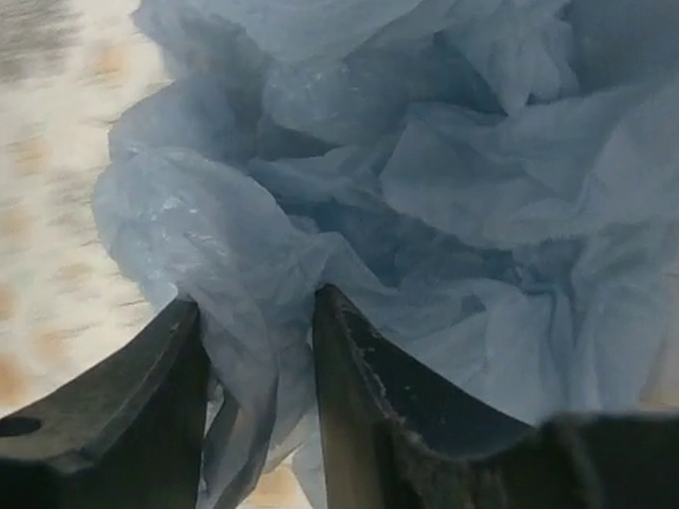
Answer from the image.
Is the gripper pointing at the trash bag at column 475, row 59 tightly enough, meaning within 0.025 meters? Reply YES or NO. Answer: NO
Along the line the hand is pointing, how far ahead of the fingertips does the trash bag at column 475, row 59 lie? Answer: 4.5 centimeters or so.
